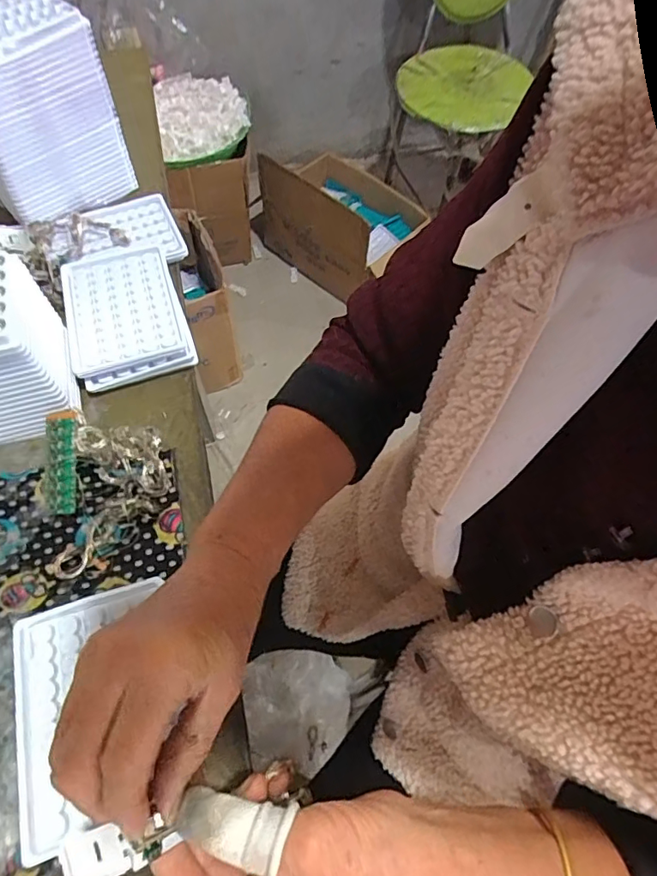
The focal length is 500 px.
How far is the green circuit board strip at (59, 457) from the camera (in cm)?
37.3
